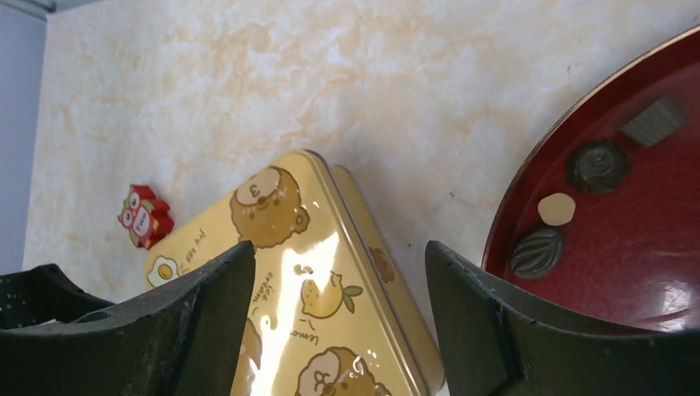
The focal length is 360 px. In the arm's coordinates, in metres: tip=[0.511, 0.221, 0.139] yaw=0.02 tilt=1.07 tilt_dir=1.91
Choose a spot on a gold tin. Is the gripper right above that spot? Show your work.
Gold tin: at (338, 340)
Spot straight below the gripper: (424, 247)
Gap right in the picture ≈ -0.035 m
Gap up in the picture ≈ -0.054 m
Picture right, in the arm's axes = (cos(yaw), sin(yaw)) = (cos(0.02), sin(0.02)) = (1.000, 0.020)
Picture up, in the arm's axes = (-sin(yaw), cos(yaw)) = (-0.020, 1.000)
Move = gap right × picture right + gap up × picture up = -0.035 × (1.000, 0.020) + (-0.054) × (-0.020, 1.000) = (-0.034, -0.055) m
New position = tip + move = (0.511, 0.221) + (-0.034, -0.055) = (0.477, 0.166) m
Distance to move = √((-0.034)² + (-0.055)²) = 0.065 m
Lined up (within 0.02 m)? 0.065 ≥ 0.02, so no
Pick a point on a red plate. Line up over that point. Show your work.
Red plate: at (623, 278)
Spot straight below the gripper: (424, 247)
Gap right in the picture ≈ 0.111 m
Gap up in the picture ≈ -0.016 m
Picture right, in the arm's axes = (cos(yaw), sin(yaw)) = (cos(0.02), sin(0.02)) = (1.000, 0.020)
Picture up, in the arm's axes = (-sin(yaw), cos(yaw)) = (-0.020, 1.000)
Move = gap right × picture right + gap up × picture up = 0.111 × (1.000, 0.020) + (-0.016) × (-0.020, 1.000) = (0.111, -0.014) m
New position = tip + move = (0.511, 0.221) + (0.111, -0.014) = (0.622, 0.207) m
Distance to move = √(0.111² + (-0.014)²) = 0.112 m
Lined up to begin with (within 0.02 m)? 0.112 ≥ 0.02, so no
